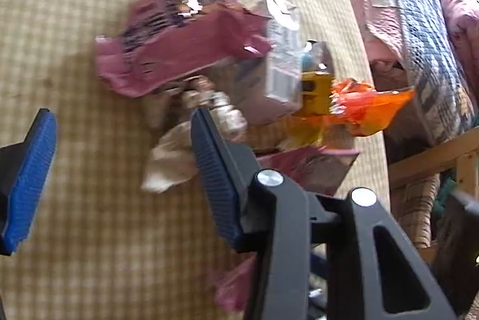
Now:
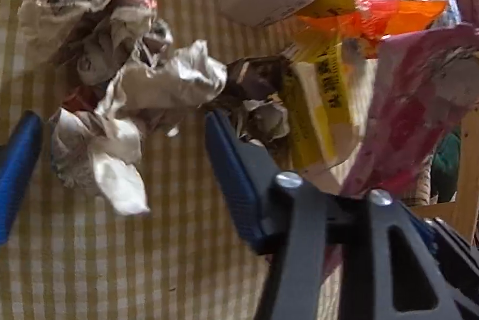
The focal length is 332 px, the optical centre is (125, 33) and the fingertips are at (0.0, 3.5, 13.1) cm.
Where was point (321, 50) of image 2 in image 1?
[310, 139]
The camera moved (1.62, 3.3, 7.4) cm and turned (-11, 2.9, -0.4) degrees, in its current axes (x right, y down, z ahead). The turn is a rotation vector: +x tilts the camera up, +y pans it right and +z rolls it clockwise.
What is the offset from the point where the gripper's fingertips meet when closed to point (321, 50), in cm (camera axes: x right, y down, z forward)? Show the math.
Match in image 1: (310, 139)
Lens distortion: too large to triangulate
Depth by eye ~ 16.7 cm
Right of the camera ~ 11.3 cm
Down from the camera ~ 1.0 cm
Offset = (right, down, depth) - fingertips = (11.3, 1.0, 16.7) - (0.0, 3.5, 13.1) = (11.3, -2.5, 3.6) cm
Is that point where the fingertips would close? no
